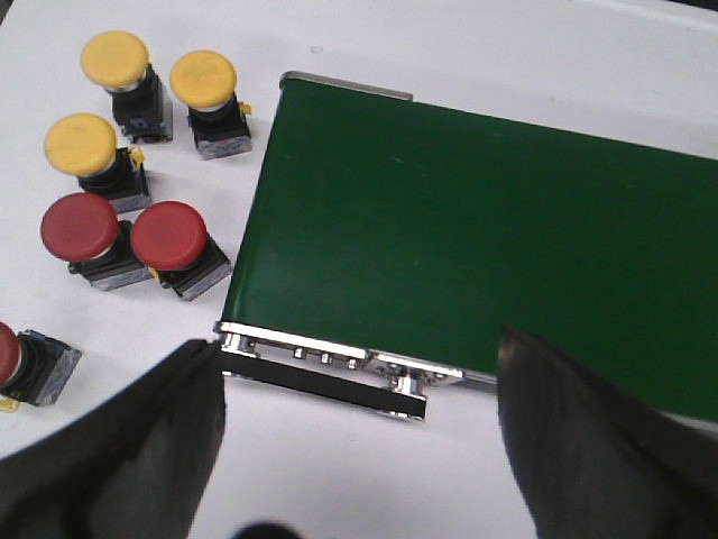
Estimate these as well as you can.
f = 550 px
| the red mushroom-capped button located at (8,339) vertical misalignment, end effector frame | down: 65 mm |
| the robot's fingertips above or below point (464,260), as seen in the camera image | below |
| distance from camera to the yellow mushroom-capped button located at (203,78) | 322 mm |
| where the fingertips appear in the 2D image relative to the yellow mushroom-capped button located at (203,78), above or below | below |
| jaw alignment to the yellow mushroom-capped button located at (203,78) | left: 87 mm; up: 50 mm |
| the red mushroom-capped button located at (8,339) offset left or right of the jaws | left: 168 mm |
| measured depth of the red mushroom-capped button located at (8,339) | 271 mm |
